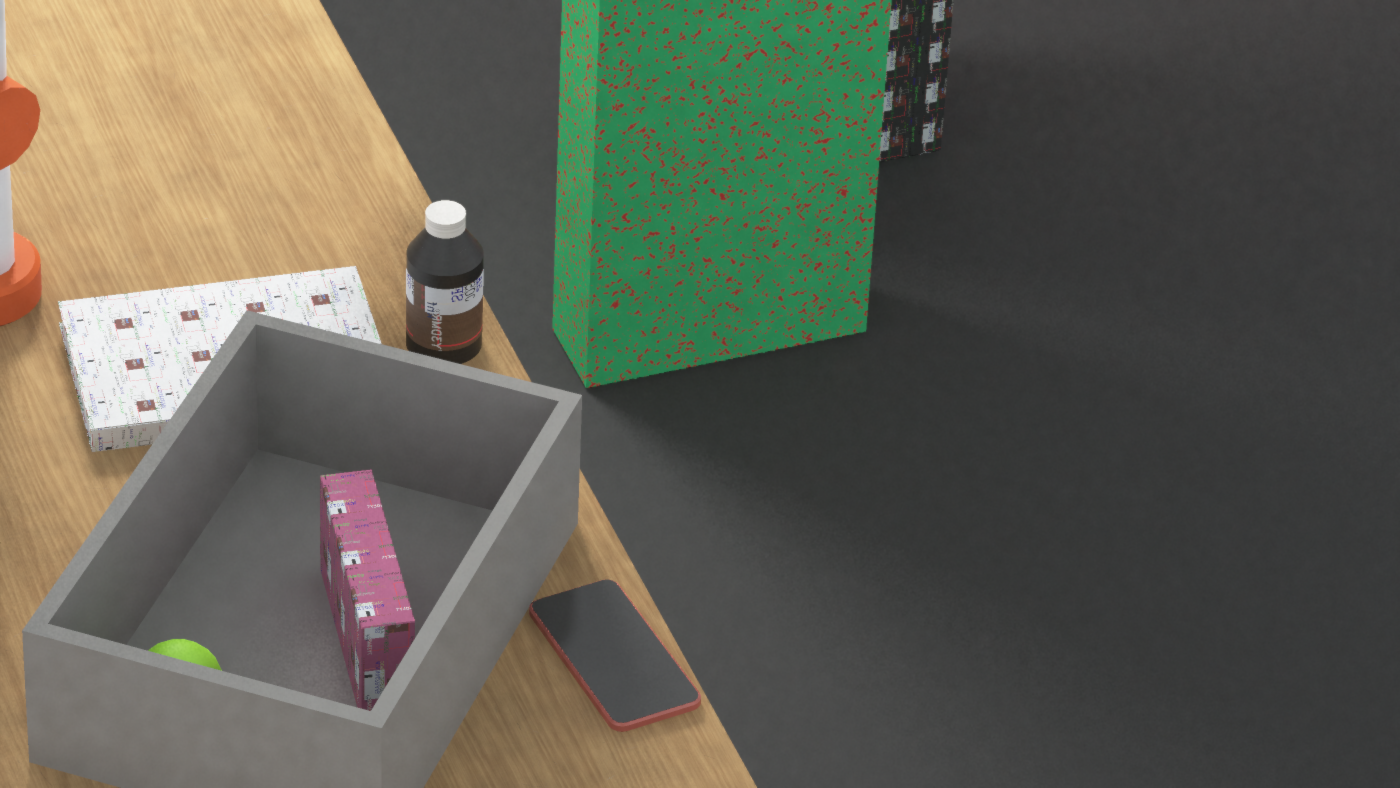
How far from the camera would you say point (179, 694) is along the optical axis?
3.48m

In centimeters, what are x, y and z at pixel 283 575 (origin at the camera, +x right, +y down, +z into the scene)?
(-29.8, 13.0, 372.6)

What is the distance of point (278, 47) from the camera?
424.4cm

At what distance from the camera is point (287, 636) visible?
3.67m

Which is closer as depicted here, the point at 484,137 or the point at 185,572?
the point at 185,572

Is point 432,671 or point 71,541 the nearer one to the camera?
point 432,671

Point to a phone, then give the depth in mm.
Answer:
(614, 655), 3665 mm

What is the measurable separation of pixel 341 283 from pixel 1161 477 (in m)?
1.30

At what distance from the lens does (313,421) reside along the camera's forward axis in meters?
3.80

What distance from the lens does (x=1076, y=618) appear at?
4.87 metres

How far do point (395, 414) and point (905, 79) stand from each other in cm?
168.2

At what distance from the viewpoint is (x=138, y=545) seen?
11.927 ft

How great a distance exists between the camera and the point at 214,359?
12.234 feet

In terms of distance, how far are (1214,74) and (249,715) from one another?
233.6cm

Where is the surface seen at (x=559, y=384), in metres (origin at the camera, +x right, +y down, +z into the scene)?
(-0.138, -0.009, 5.108)

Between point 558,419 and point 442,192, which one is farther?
point 442,192

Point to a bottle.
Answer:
(444,287)

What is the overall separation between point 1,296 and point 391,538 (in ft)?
1.26

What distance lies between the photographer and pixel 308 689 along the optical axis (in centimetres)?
363.2
